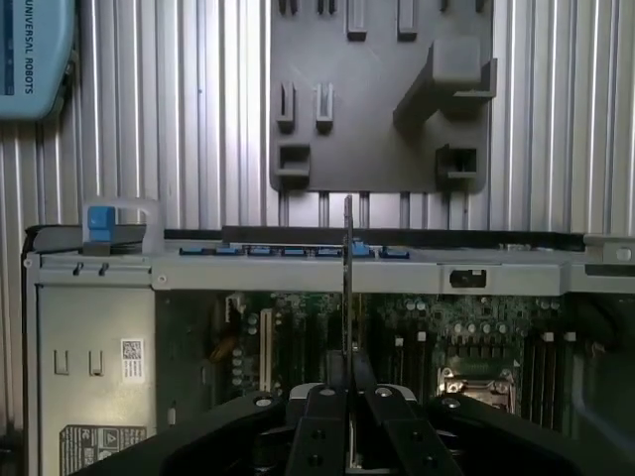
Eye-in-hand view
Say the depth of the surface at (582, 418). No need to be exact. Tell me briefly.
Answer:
Looks like 35 centimeters.
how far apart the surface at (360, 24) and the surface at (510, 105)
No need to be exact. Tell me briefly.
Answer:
approx 16 centimeters
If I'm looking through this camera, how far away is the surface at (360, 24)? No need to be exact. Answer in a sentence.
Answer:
I'd say 36 centimeters.
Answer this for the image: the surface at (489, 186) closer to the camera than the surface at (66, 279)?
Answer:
no
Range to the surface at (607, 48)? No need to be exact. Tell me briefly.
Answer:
38 centimeters or so.
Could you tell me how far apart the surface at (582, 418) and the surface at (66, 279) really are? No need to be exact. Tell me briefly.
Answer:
Looks like 43 centimeters.
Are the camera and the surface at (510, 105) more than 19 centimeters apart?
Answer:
yes
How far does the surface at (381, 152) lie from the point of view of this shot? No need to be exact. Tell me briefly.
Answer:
Maybe 37 centimeters.
